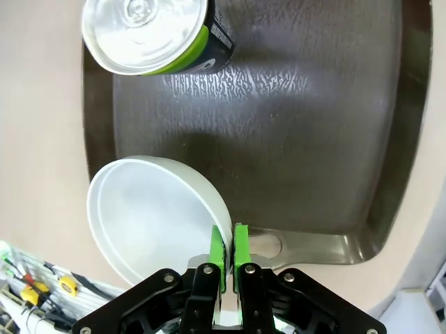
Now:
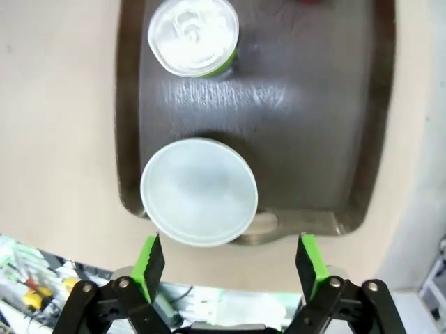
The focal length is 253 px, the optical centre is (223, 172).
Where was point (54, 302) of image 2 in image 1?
[51, 298]
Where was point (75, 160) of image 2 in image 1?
[52, 164]
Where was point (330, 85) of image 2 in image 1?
[351, 79]
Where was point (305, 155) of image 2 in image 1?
[316, 166]
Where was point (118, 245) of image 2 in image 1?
[102, 256]
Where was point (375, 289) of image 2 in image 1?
on the gripper
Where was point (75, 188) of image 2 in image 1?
[54, 194]
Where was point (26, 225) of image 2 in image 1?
[12, 227]
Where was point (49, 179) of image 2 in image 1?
[29, 183]
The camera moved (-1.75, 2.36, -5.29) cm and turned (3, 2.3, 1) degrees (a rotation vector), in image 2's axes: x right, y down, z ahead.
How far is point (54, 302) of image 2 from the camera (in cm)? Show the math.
Same point in image 1: (51, 298)
Lens distortion: too large to triangulate
Depth ≈ 63.3 cm
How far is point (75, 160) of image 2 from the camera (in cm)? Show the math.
Same point in image 1: (52, 164)
Lens distortion: too large to triangulate
Depth ≈ 30.0 cm
